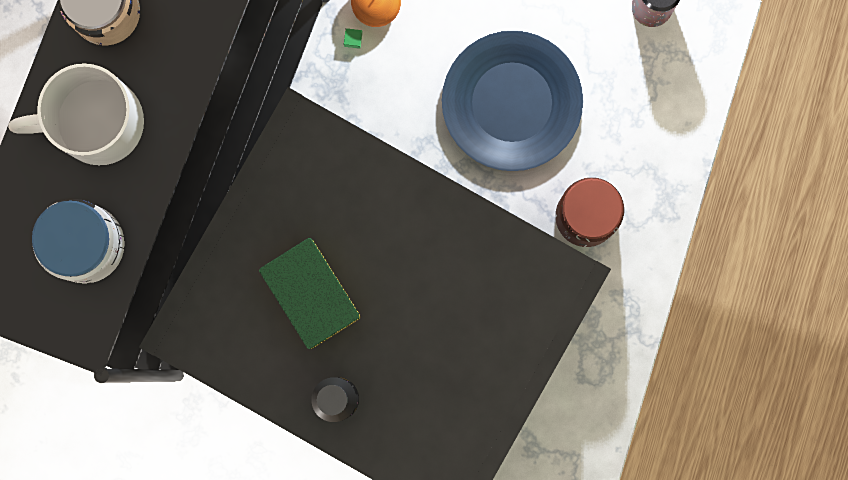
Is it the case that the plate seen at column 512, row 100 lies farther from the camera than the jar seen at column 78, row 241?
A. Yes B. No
A. Yes
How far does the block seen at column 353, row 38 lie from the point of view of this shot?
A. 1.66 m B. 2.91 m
B. 2.91 m
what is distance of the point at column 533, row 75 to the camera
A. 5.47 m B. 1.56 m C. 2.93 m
C. 2.93 m
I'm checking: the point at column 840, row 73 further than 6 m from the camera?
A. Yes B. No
B. No
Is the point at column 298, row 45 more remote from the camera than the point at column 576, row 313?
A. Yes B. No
A. Yes
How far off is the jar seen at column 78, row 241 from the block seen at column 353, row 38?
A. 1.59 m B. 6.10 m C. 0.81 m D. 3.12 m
C. 0.81 m
